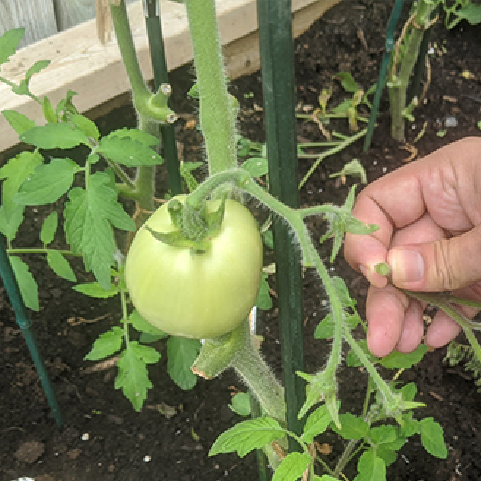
Sanity check: how long is the green leaf at (95, 224) really in centimeters? Just the number.
Answer:
7.0
Would a 9 cm slot accommodate the green leaf at (95, 224) widthwise? (yes/no)
Answer:
Yes
will need to grip the tomato calyx at (192, 224), how wide is it
Use centimeters. Just the number.
Answer:
3.5
Find the real distance, not the image one, between the green tomato at (196, 277) and the green leaf at (95, 224). Use centimeters. Just the number.
Answer:
16.2
Which is the closer of the two, the green leaf at (95, 224) or the green tomato at (196, 277)?
Answer:
green tomato
Quick check: width of the green tomato at (196, 277) in centimeters? Just the number.
Answer:
6.8
